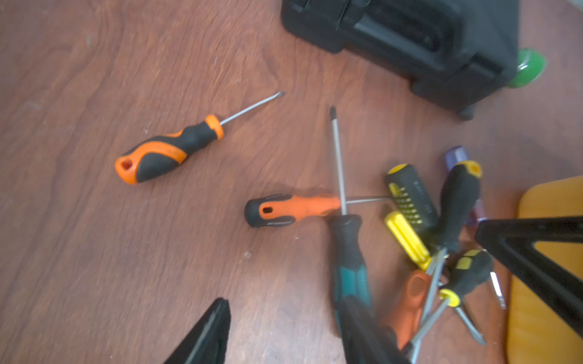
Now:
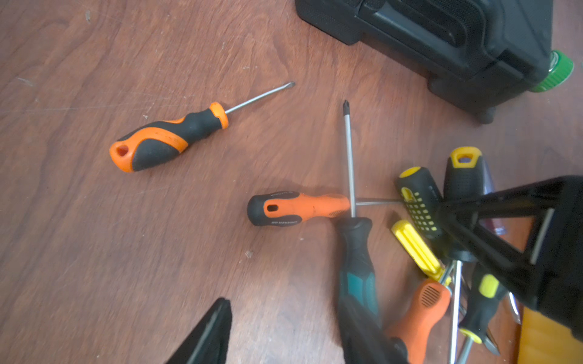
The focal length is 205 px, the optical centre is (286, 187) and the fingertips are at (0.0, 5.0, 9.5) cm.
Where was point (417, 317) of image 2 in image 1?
[406, 306]
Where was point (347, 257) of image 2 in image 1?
[340, 252]
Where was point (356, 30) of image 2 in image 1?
[339, 40]
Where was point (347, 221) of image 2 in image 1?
[338, 219]
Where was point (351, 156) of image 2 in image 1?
[340, 158]
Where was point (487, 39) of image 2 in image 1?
[459, 44]
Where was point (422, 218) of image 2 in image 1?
[409, 212]
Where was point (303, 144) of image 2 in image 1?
[294, 149]
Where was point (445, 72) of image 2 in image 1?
[425, 75]
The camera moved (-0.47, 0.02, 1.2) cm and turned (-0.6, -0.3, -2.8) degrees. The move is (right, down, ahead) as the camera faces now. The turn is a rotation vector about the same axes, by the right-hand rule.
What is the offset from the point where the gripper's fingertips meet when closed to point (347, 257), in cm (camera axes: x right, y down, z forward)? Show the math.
In image 1: (340, 252)
Lens distortion: small
With the camera's turn undone = (340, 252) rotated by (0.6, 0.3, 2.8) degrees = (338, 252)
Shift in x = 338 - 347 = -9 px, too small to triangulate
Estimated depth ~ 16.3 cm
Right of the camera ~ 4.8 cm
Down from the camera ~ 5.2 cm
Offset = (right, down, depth) - fingertips = (4.8, 5.2, 16.3) - (0.0, 5.0, 9.5) = (4.8, 0.2, 6.8) cm
Between the fingers? no
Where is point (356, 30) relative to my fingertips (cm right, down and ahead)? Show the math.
In image 1: (339, 40)
Lens distortion: small
With the camera's turn undone = (339, 40) rotated by (0.6, 0.3, 2.8) degrees = (348, 39)
Shift in y = 39 - 30 = 9 px, too small to triangulate
Estimated depth ~ 19.1 cm
Right of the camera ~ 6.5 cm
Down from the camera ~ -13.8 cm
Offset = (right, down, depth) - fingertips = (6.5, -13.8, 19.1) - (0.0, 5.0, 9.5) = (6.5, -18.8, 9.6) cm
Between the fingers? no
